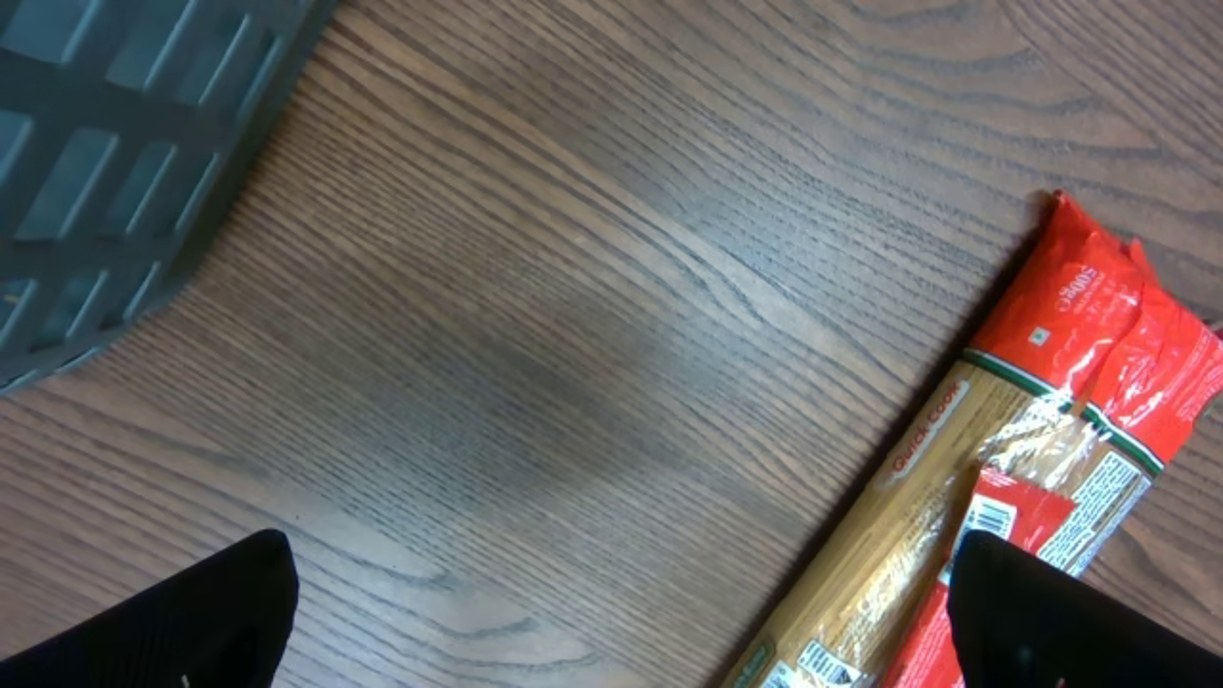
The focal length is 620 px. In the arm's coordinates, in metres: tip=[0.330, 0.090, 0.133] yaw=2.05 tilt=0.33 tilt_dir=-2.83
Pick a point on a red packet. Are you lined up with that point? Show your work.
Red packet: at (1017, 509)
Spot straight below the gripper: (590, 384)
Error right in the picture ≈ 0.142 m
Error up in the picture ≈ -0.034 m
Picture right, in the arm's axes = (cos(yaw), sin(yaw)) = (cos(2.05), sin(2.05)) = (-0.461, 0.887)
Picture up, in the arm's axes = (-sin(yaw), cos(yaw)) = (-0.887, -0.461)
Move = error right * picture right + error up * picture up = 0.142 * (-0.461, 0.887) + (-0.034) * (-0.887, -0.461) = (-0.035, 0.142) m
Goal = tip + move = (0.330, 0.090) + (-0.035, 0.142) = (0.295, 0.232) m
Distance to move = sqrt((-0.035)^2 + 0.142^2) = 0.146 m
Lined up (within 0.02 m)? 0.146 >= 0.02, so no
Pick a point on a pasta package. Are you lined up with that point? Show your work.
Pasta package: at (1080, 383)
Spot straight below the gripper: (590, 384)
Error right in the picture ≈ 0.166 m
Error up in the picture ≈ 0.006 m
Picture right, in the arm's axes = (cos(yaw), sin(yaw)) = (cos(2.05), sin(2.05)) = (-0.461, 0.887)
Picture up, in the arm's axes = (-sin(yaw), cos(yaw)) = (-0.887, -0.461)
Move = error right * picture right + error up * picture up = 0.166 * (-0.461, 0.887) + 0.006 * (-0.887, -0.461) = (-0.082, 0.144) m
Goal = tip + move = (0.330, 0.090) + (-0.082, 0.144) = (0.248, 0.234) m
Distance to move = sqrt((-0.082)^2 + 0.144^2) = 0.166 m
Lined up (within 0.02 m)? 0.166 >= 0.02, so no
